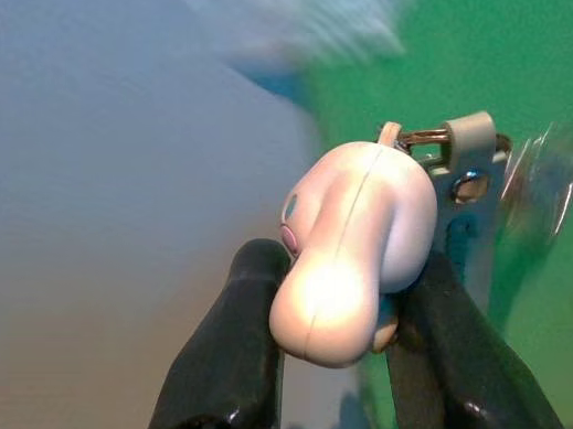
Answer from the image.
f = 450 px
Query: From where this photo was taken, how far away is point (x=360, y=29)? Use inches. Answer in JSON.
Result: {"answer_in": 6.3}
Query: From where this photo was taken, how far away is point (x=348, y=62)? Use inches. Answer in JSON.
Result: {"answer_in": 6.4}
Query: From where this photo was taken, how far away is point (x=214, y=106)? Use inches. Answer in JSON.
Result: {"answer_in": 6.3}
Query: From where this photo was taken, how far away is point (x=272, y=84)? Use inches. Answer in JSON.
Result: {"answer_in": 6.3}
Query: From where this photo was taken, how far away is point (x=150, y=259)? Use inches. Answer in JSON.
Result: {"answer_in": 6.9}
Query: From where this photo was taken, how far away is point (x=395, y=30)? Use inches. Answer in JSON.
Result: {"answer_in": 6.5}
